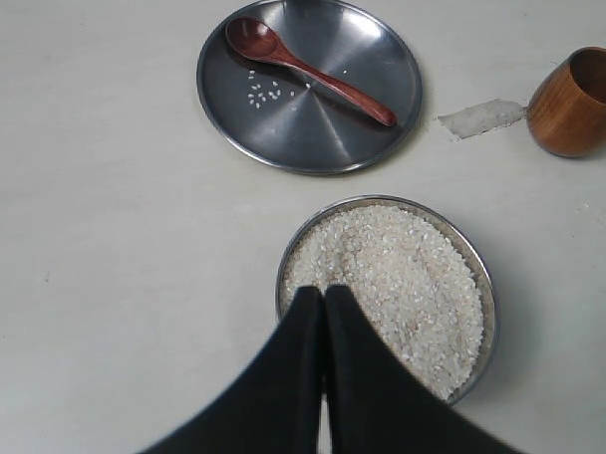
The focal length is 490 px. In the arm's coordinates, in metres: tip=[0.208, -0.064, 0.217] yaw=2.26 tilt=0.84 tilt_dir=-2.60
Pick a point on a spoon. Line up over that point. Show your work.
Spoon: pixel (310, 71)
Spot straight below the gripper: (261, 398)
Error right in the image ≈ 0.029 m
Error up in the image ≈ 0.270 m
Image right, in the arm's axes = (cos(yaw), sin(yaw)) = (cos(2.26), sin(2.26)) = (-0.636, 0.772)
Image up, in the arm's axes = (-sin(yaw), cos(yaw)) = (-0.772, -0.636)
Move = error right × image right + error up × image up = 0.029 × (-0.636, 0.772) + 0.270 × (-0.772, -0.636) = (-0.227, -0.149) m
Target = tip + move = (0.208, -0.064) + (-0.227, -0.149) = (-0.019, -0.213) m
Distance to move = √((-0.227)² + (-0.149)²) = 0.272 m
Lined up before moving (within 0.02 m)? 0.272 ≥ 0.02, so no
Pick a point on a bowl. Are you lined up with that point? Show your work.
Bowl: pixel (485, 286)
Spot straight below the gripper: (261, 398)
Error right in the image ≈ 0.136 m
Error up in the image ≈ 0.063 m
Image right, in the arm's axes = (cos(yaw), sin(yaw)) = (cos(2.26), sin(2.26)) = (-0.636, 0.772)
Image up, in the arm's axes = (-sin(yaw), cos(yaw)) = (-0.772, -0.636)
Move = error right × image right + error up × image up = 0.136 × (-0.636, 0.772) + 0.063 × (-0.772, -0.636) = (-0.135, 0.065) m
Target = tip + move = (0.208, -0.064) + (-0.135, 0.065) = (0.073, 0.001) m
Distance to move = √((-0.135)² + 0.065²) = 0.150 m
Lined up (within 0.02 m)? 0.150 ≥ 0.02, so no
